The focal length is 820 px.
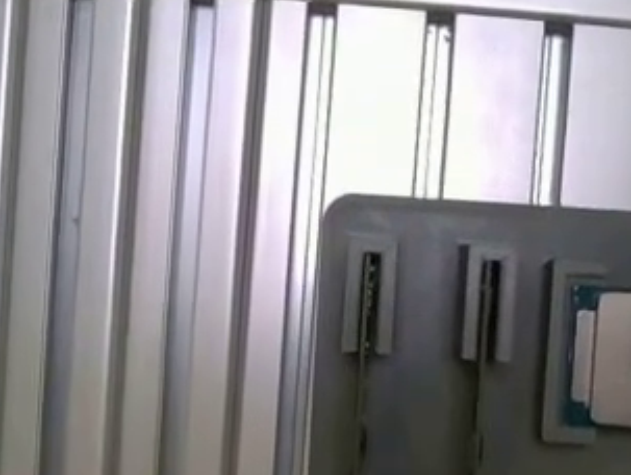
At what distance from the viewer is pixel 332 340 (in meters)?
0.268

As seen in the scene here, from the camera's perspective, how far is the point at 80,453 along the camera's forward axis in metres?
0.276

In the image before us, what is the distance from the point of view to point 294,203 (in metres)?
0.278

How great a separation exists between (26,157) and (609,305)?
0.645ft

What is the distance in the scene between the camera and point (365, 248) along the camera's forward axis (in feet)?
0.801

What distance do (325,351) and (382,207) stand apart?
0.165 ft

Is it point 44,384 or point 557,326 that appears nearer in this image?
point 557,326

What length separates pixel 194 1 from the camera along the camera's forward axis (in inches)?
11.28

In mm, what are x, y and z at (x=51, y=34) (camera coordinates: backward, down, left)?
(-286, -67, 87)

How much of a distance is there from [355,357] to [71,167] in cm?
11.5

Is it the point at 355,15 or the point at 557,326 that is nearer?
the point at 557,326

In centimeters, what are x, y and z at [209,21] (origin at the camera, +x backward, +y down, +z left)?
(-28.7, -7.2, 3.5)

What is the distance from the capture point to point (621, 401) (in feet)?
0.808

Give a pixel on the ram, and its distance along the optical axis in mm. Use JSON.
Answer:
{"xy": [475, 448], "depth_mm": 259}

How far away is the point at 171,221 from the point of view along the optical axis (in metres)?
0.280

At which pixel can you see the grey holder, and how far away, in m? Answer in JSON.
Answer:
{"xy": [396, 251], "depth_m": 0.243}

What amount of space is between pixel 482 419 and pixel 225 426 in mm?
86

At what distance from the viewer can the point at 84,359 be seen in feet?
0.912

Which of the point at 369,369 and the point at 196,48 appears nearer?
the point at 369,369
